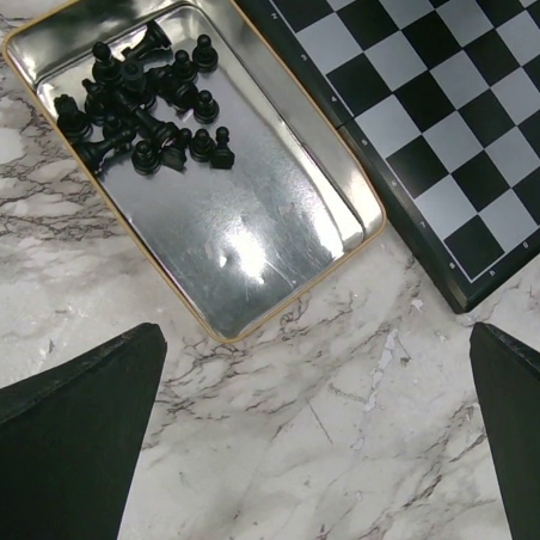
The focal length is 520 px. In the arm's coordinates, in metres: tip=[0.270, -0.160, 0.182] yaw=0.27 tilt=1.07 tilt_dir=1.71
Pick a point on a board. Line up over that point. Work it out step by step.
Board: at (502, 86)
Spot straight below the gripper: (262, 351)
Gap right in the picture ≈ 0.157 m
Gap up in the picture ≈ 0.180 m
Picture right, in the arm's axes = (cos(yaw), sin(yaw)) = (cos(0.27), sin(0.27)) = (0.964, 0.267)
Picture up, in the arm's axes = (-sin(yaw), cos(yaw)) = (-0.267, 0.964)
Move = gap right × picture right + gap up × picture up = 0.157 × (0.964, 0.267) + 0.180 × (-0.267, 0.964) = (0.103, 0.215) m
New position = tip + move = (0.270, -0.160) + (0.103, 0.215) = (0.373, 0.055) m
Length of the move = √(0.103² + 0.215²) = 0.238 m
Lined up already (within 0.02 m)? 0.238 ≥ 0.02, so no
